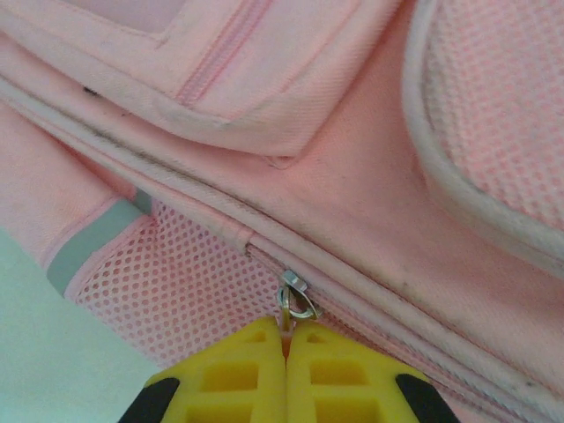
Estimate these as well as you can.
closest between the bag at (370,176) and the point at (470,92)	the point at (470,92)
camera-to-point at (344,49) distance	8.4 cm
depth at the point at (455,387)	8.5 cm
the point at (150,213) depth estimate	12.7 cm
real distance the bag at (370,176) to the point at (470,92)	3.3 cm
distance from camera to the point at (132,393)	16.4 cm
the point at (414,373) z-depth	6.4 cm
